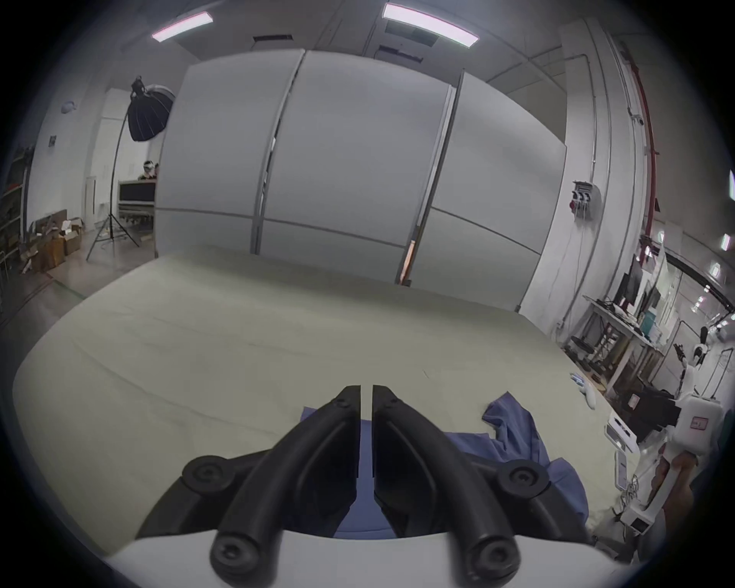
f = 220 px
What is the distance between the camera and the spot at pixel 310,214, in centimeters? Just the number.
125.9
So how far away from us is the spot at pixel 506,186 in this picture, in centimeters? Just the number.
124.7
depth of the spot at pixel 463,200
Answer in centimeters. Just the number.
127.8
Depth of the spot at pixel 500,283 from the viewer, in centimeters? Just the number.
157.7
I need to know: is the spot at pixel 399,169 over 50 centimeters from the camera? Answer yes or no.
yes
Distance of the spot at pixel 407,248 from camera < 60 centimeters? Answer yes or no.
no
